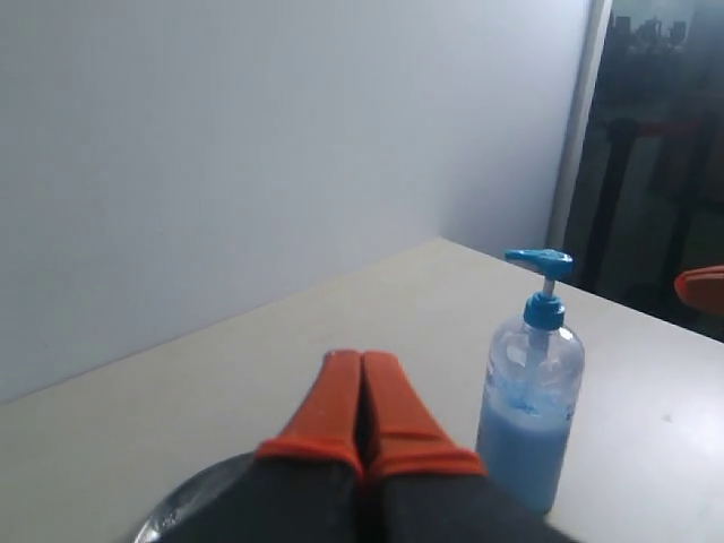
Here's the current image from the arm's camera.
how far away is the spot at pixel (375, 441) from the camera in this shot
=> 3.5 in
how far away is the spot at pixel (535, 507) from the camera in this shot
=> 21.7 in
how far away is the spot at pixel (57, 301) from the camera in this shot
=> 26.2 in
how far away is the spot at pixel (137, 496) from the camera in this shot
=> 21.5 in
